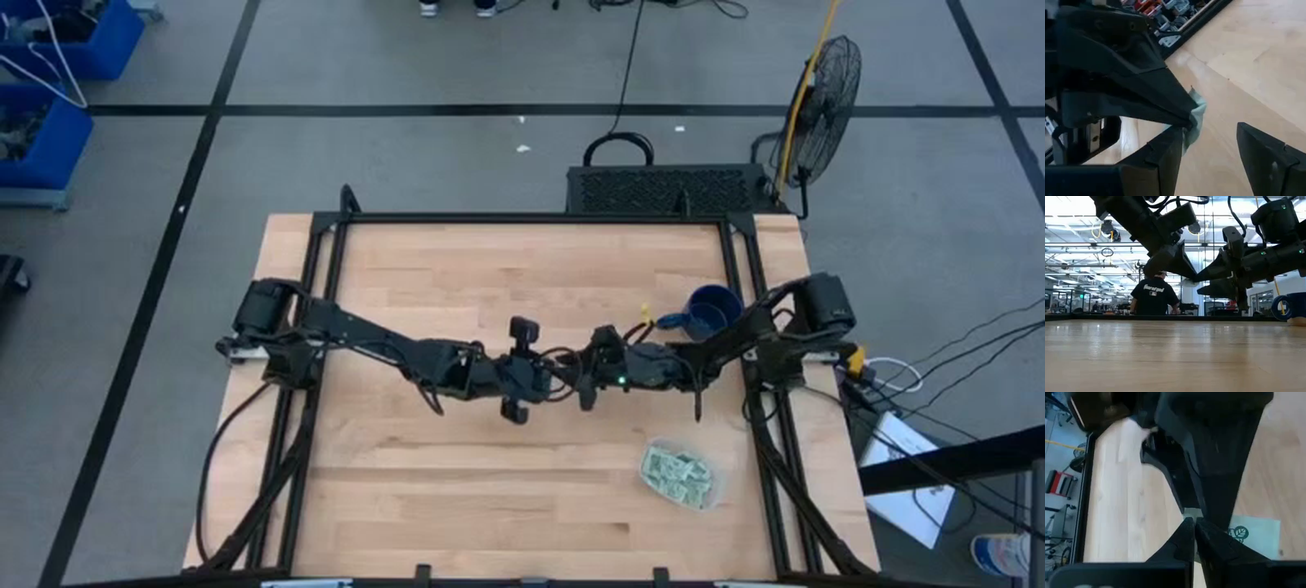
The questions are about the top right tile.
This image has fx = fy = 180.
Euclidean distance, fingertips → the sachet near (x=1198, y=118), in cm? Close to 1.3 cm.
